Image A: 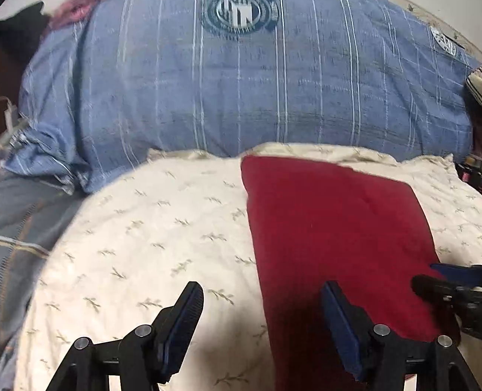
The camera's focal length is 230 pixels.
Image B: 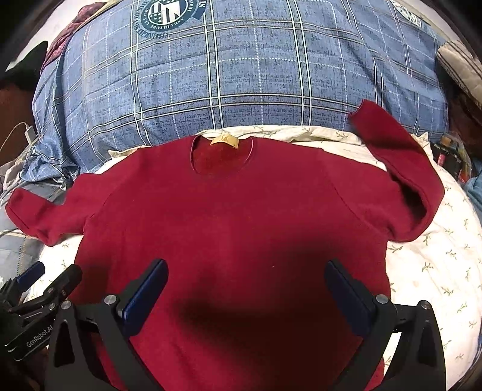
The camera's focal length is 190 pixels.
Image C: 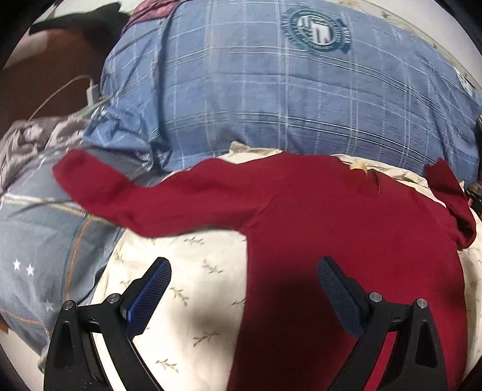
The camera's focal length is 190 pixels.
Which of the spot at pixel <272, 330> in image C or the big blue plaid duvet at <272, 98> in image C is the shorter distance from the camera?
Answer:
spot at pixel <272, 330> in image C
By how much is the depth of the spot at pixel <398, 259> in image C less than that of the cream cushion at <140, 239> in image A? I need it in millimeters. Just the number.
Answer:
97
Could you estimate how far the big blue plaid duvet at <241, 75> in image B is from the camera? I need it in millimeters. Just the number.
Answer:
259
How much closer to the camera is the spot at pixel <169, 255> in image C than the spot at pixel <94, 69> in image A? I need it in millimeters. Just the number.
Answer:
149
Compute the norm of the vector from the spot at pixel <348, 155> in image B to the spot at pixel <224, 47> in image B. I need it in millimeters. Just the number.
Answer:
282
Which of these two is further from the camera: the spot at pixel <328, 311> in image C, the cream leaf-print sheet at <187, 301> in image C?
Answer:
cream leaf-print sheet at <187, 301> in image C
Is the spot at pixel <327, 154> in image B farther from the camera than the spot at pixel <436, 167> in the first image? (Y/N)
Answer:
N
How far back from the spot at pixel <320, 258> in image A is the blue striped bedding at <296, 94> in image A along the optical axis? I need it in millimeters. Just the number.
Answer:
249
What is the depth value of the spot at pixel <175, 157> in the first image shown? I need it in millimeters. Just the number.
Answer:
411
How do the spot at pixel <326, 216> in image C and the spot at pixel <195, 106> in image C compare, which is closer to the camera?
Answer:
spot at pixel <326, 216> in image C
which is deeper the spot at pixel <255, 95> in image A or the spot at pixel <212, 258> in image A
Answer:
spot at pixel <255, 95> in image A
